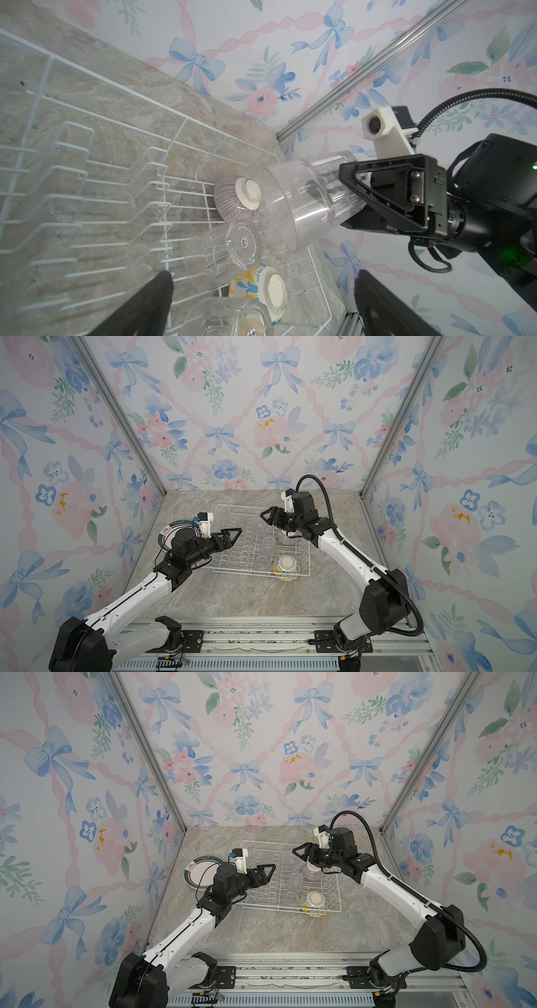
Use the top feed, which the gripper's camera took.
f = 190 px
**Question:** Camera distance of the point at x=452, y=145?
**Answer:** 57.0 centimeters

**Question:** Camera distance of the point at x=194, y=304?
**Answer:** 28.6 centimeters

**Question:** Camera distance of the point at x=48, y=35?
**Answer:** 30.0 centimeters

**Question:** Camera distance of the point at x=470, y=118?
**Answer:** 55.1 centimeters

**Question:** Camera distance of the point at x=87, y=55?
**Answer:** 33.6 centimeters

**Question:** Camera distance of the point at x=427, y=112?
**Answer:** 61.2 centimeters

